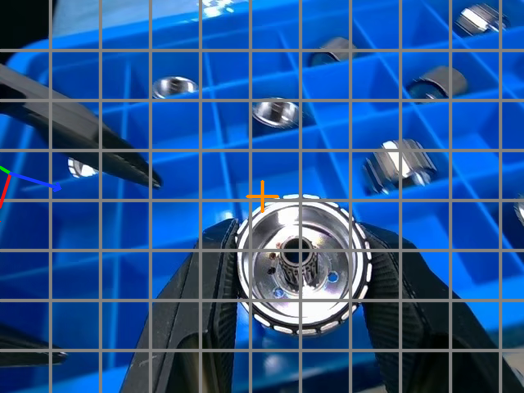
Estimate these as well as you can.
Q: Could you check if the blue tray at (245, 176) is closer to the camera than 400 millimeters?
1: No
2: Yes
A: 2
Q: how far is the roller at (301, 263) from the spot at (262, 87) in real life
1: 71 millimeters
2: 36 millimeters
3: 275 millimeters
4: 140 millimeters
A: 4
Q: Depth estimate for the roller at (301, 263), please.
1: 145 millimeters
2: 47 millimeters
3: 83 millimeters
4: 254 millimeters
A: 3
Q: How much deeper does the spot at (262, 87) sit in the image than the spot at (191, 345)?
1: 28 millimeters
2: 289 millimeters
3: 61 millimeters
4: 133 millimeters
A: 4
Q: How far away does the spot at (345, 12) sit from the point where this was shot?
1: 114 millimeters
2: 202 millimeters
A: 2
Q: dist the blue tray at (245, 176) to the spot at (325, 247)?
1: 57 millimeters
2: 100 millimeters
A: 2
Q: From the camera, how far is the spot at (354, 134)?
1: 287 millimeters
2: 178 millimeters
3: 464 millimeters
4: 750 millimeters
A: 2
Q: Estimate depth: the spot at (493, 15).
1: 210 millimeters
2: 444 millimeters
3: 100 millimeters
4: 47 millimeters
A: 1
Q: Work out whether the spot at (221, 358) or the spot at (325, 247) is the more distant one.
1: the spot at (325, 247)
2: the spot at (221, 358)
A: 1
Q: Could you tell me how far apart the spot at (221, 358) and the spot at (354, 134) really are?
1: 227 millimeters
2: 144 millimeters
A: 2
